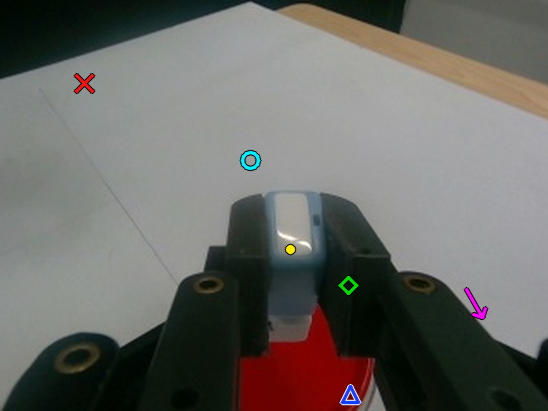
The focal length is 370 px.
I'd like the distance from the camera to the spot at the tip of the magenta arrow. 7.3 inches
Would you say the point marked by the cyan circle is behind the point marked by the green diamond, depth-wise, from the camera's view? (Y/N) Y
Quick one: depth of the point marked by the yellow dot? 3.4 inches
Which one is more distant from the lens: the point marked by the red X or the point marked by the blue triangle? the point marked by the red X
